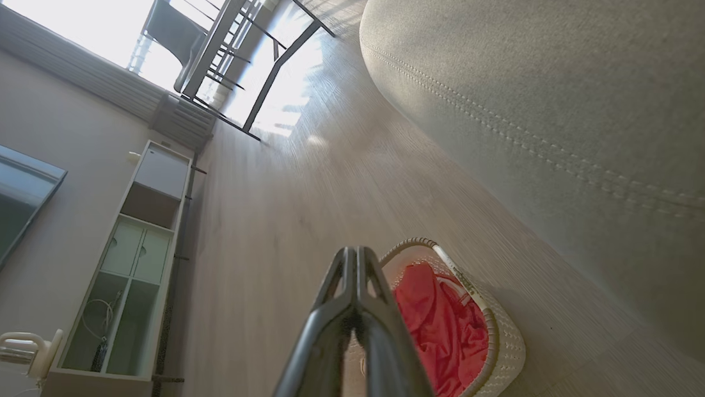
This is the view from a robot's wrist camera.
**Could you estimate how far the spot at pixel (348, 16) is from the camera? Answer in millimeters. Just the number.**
1427

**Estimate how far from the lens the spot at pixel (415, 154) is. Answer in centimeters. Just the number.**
75.9

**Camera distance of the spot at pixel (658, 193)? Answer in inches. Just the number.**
5.3

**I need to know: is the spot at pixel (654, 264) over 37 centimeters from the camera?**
no

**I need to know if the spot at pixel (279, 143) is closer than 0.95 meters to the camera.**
no

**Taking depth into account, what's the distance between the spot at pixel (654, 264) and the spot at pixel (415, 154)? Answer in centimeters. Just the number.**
62.5

